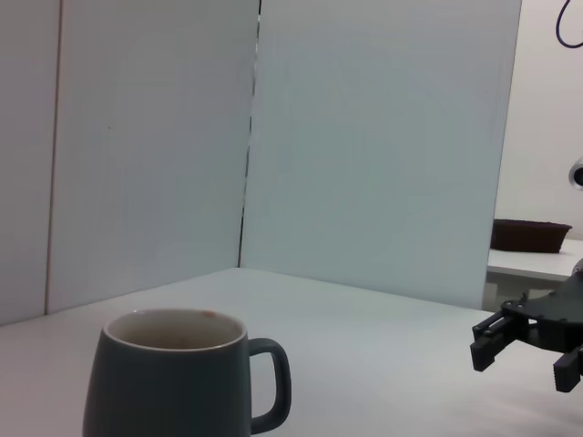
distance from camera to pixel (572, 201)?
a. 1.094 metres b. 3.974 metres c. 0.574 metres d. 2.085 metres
d.
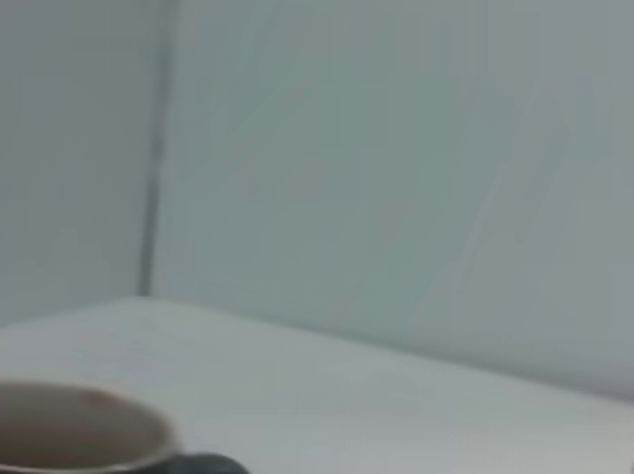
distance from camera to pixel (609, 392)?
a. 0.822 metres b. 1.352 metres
a.
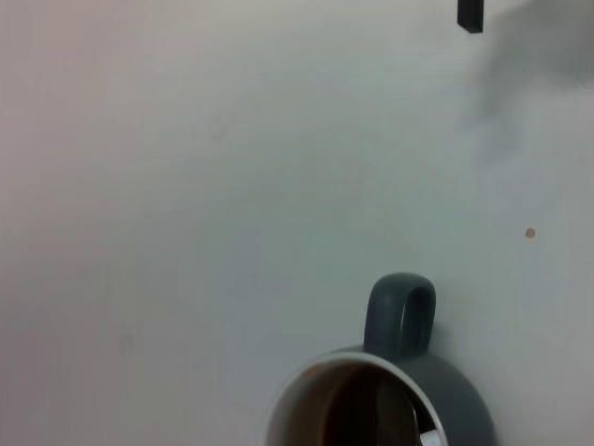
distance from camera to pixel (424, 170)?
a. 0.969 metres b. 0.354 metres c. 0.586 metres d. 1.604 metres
b.
